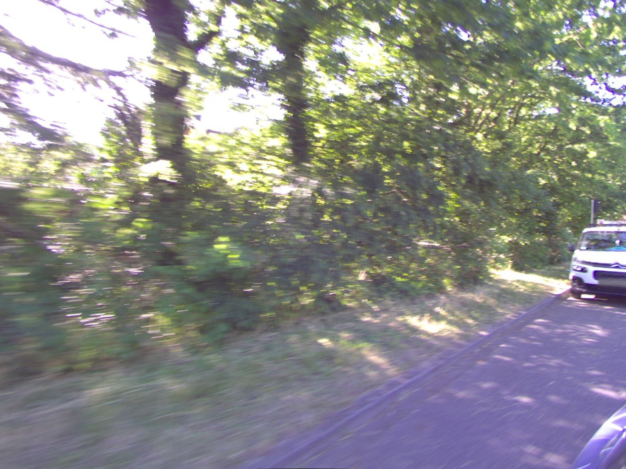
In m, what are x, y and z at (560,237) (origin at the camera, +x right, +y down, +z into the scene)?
(10.44, 0.11, 16.66)

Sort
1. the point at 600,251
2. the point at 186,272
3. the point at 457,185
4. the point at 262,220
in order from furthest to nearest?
1. the point at 600,251
2. the point at 457,185
3. the point at 262,220
4. the point at 186,272

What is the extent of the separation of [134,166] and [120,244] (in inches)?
58.0

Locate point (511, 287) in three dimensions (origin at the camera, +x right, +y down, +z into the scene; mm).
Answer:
(4620, 1196, 9196)

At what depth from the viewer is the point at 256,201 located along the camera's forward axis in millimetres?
5701

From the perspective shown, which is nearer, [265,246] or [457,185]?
[265,246]

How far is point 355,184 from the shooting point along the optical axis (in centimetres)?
524

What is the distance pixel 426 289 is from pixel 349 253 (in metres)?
2.60

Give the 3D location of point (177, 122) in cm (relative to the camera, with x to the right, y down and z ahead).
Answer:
(-124, -99, 352)

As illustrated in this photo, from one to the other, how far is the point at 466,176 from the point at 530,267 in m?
8.52

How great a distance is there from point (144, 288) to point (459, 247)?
6800mm

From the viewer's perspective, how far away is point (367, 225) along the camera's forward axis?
6.25 meters

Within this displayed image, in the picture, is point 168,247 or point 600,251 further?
point 600,251

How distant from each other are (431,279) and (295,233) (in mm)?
4273

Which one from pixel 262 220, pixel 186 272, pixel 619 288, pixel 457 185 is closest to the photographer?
pixel 186 272

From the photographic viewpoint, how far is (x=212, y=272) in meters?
4.50

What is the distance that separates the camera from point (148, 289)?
4656mm

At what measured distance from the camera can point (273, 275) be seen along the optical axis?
456 cm

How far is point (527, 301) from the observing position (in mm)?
7886

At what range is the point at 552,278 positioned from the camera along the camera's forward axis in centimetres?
1192

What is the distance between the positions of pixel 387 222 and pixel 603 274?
5.70 meters

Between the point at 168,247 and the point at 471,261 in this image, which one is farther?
the point at 471,261

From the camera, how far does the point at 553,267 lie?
14.6m
